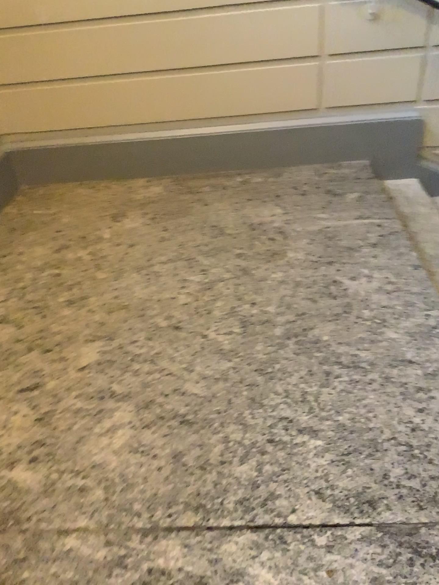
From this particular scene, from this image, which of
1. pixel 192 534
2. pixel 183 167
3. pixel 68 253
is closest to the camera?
pixel 192 534

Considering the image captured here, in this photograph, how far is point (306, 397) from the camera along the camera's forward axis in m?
1.70

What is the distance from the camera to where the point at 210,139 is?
3.15 meters

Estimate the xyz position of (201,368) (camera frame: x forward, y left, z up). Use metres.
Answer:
(1.86, 0.07, -0.31)

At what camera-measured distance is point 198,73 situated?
9.64 feet

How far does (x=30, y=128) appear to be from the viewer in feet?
10.4

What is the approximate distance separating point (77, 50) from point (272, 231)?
1.58m

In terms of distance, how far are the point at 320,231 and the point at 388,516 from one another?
153 cm

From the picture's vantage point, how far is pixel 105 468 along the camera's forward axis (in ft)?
5.10

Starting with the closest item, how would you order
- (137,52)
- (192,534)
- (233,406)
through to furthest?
1. (192,534)
2. (233,406)
3. (137,52)

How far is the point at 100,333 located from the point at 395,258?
1387mm

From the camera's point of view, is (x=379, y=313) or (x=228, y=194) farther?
(x=228, y=194)

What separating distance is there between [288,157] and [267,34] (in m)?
0.73

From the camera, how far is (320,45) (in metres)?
2.83

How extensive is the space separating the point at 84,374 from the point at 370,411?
41.6 inches

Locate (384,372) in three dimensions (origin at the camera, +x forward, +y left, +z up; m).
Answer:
(1.75, -0.59, -0.31)

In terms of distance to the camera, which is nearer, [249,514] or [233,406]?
[249,514]

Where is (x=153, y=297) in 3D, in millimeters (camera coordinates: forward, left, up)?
(2236, 298, -50)

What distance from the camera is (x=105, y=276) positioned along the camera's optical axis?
94.8 inches

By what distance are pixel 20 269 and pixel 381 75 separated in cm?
235

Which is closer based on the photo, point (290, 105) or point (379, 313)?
point (379, 313)

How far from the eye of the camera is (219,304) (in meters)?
2.15

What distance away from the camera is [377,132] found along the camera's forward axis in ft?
10.1
